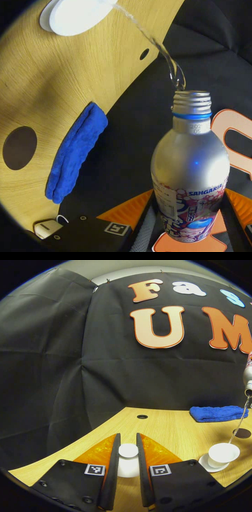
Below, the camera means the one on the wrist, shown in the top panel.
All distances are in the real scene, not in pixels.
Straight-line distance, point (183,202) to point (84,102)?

I get 36.0 centimetres.

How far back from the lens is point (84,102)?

Estimated at 38.2 centimetres.

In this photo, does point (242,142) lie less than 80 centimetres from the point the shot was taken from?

Yep.

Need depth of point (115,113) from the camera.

About 47.9 centimetres.

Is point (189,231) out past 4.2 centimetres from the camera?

Yep.

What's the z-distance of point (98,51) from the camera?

It's about 28.4 centimetres away.

